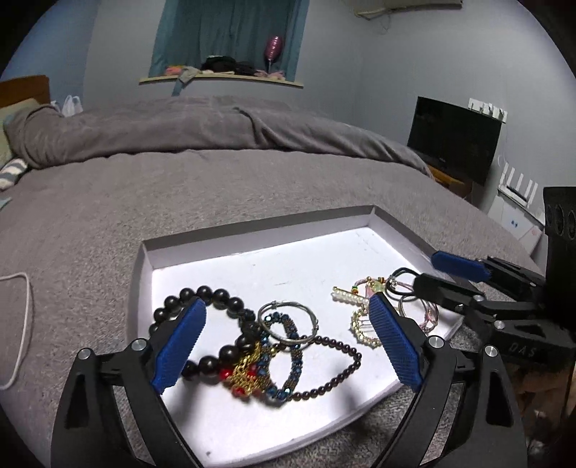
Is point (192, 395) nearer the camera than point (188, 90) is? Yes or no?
Yes.
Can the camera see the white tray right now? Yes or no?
Yes.
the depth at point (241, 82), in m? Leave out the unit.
1.728
